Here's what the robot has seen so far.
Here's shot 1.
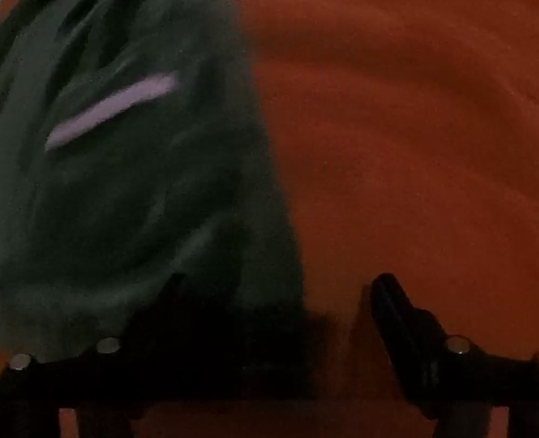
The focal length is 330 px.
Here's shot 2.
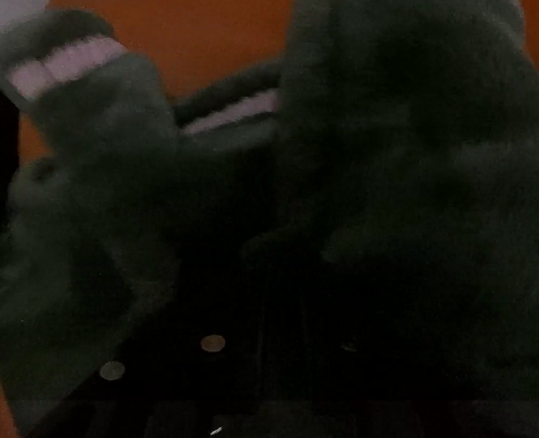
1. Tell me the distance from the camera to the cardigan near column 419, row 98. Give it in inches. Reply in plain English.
Along the camera's viewing axis, the cardigan near column 419, row 98 is 3.9 in out.
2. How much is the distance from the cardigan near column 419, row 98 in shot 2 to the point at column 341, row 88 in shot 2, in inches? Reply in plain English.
The real-world distance between the cardigan near column 419, row 98 in shot 2 and the point at column 341, row 88 in shot 2 is approximately 1.2 in.
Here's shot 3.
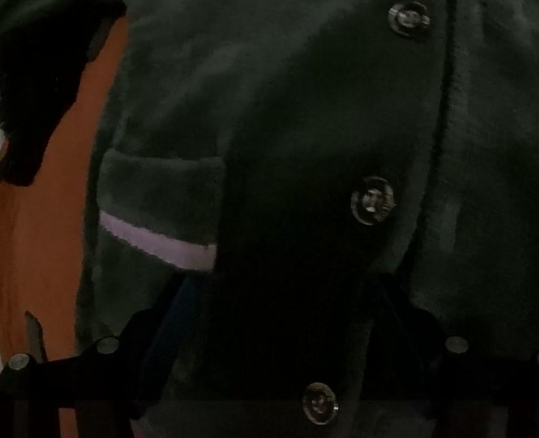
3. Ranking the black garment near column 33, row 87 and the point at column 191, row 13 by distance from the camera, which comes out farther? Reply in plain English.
Given the black garment near column 33, row 87 and the point at column 191, row 13, the farther one from the lens is the black garment near column 33, row 87.
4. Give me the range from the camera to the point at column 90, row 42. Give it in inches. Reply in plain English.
The estimated depth of the point at column 90, row 42 from the camera is 12.9 in.
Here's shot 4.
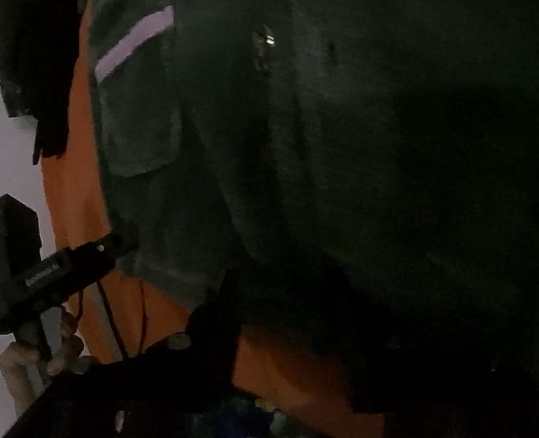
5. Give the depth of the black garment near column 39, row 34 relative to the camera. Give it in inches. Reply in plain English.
Seen from the camera, the black garment near column 39, row 34 lies at a depth of 14.4 in.
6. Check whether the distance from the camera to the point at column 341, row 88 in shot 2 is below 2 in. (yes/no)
no
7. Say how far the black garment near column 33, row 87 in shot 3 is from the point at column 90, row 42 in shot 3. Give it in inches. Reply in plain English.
The black garment near column 33, row 87 in shot 3 and the point at column 90, row 42 in shot 3 sit about 4.3 in from each other.
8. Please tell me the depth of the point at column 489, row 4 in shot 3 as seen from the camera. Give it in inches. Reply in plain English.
The point at column 489, row 4 in shot 3 lies at roughly 4.0 in from the camera.
